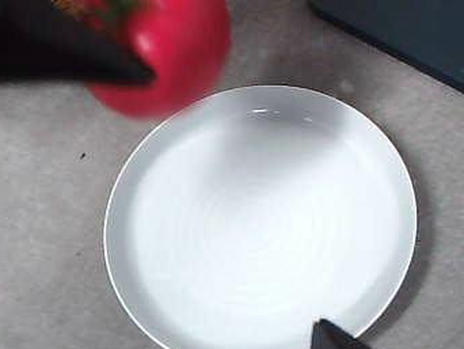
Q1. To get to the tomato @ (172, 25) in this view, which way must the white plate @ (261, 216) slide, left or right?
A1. Left.

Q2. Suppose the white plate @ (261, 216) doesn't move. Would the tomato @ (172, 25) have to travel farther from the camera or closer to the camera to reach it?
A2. Farther.

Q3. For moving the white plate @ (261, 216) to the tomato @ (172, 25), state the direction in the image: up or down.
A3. Up.

